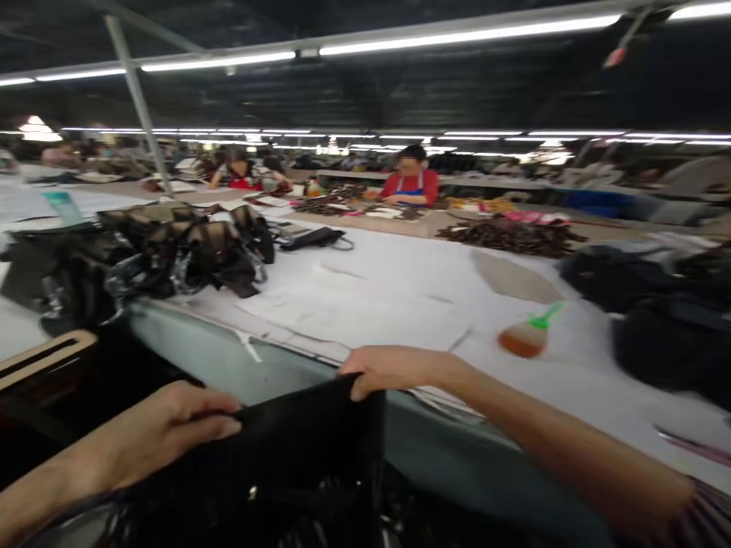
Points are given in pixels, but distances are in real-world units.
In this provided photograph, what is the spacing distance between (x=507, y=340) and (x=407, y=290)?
0.236 metres

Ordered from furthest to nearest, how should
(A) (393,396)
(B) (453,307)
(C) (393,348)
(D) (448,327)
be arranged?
(B) (453,307), (D) (448,327), (A) (393,396), (C) (393,348)

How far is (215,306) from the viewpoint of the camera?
1.561 feet

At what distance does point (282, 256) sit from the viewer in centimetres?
76.1

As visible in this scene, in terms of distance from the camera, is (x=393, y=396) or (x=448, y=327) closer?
(x=393, y=396)

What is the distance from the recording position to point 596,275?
2.623ft

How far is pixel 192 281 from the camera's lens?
1.738ft

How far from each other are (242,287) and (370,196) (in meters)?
1.710

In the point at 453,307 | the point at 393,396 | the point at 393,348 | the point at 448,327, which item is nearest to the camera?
the point at 393,348

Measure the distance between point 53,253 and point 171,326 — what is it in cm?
34.3

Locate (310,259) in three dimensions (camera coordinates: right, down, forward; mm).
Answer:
(-181, -61, 749)

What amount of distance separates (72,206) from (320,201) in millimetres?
1112

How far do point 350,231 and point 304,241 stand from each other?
24.9 cm

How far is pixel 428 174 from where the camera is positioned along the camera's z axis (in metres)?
1.801

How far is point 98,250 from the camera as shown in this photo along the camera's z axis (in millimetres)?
425

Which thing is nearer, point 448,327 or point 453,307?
point 448,327

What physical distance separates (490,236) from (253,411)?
46.21 inches

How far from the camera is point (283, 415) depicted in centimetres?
23.0

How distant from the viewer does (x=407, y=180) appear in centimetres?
177.8

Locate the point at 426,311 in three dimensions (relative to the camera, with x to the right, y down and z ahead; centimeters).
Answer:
(13.3, 11.5, 60.0)

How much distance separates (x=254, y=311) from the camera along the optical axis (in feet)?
1.594

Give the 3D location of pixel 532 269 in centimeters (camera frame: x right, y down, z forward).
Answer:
(56.6, -2.5, 97.7)
